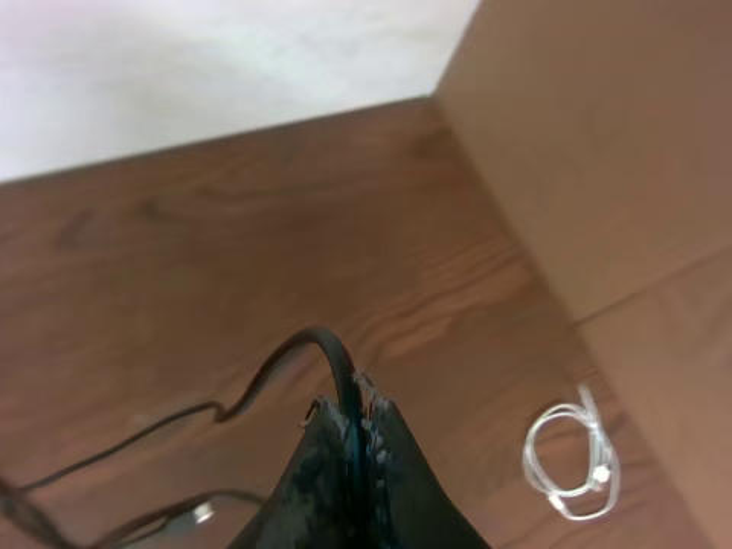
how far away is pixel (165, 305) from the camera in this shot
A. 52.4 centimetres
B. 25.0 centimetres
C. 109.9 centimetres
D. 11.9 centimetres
A
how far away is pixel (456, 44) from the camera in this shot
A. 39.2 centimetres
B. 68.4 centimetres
B
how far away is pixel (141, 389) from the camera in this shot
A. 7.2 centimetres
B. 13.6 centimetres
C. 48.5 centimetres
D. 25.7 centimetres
C
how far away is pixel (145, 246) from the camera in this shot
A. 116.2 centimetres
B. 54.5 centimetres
B
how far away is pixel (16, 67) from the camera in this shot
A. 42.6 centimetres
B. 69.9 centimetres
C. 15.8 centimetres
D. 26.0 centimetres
A
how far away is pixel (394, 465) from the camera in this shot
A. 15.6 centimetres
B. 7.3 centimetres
B
